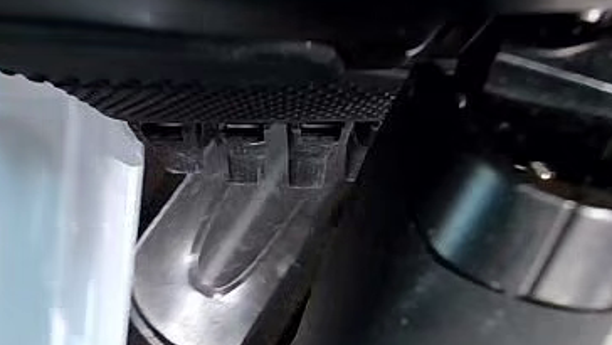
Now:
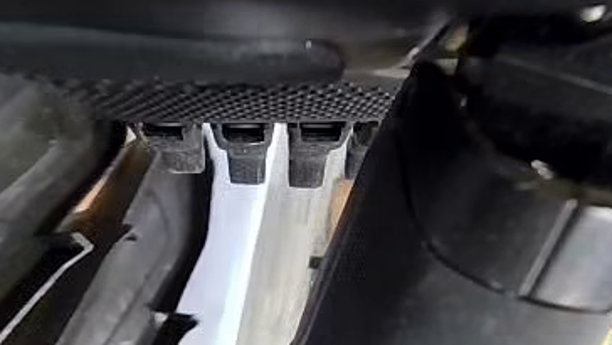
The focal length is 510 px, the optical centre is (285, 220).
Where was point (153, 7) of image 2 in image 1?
on the gripper
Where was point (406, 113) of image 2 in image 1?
on the gripper
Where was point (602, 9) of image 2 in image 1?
on the gripper
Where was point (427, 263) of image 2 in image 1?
on the gripper
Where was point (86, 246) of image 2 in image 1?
hidden
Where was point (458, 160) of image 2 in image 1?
on the gripper
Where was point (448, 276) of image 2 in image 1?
on the gripper
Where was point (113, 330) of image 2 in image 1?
hidden
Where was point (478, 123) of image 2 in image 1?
on the gripper
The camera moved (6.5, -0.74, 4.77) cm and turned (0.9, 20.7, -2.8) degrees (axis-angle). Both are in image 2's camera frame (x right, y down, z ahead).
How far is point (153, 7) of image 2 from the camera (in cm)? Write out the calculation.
Same point in image 1: it moves with the camera, so can't triangulate
Depth ~ 5.2 cm
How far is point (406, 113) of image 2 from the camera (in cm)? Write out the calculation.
Same point in image 1: it moves with the camera, so can't triangulate
Depth ~ 7.2 cm
